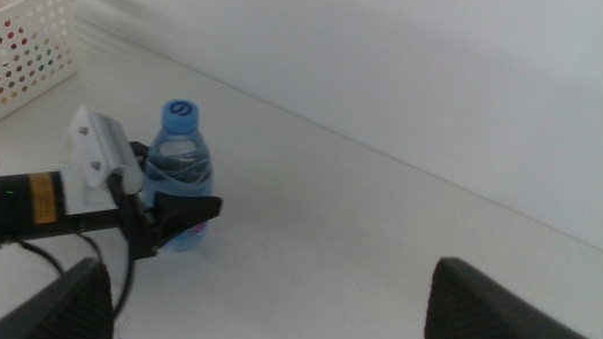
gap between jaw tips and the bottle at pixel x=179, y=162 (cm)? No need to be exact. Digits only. 35
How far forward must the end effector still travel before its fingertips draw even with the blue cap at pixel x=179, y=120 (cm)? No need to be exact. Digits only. 32
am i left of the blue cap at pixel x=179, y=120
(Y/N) N.
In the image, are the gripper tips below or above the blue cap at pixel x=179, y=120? Below.
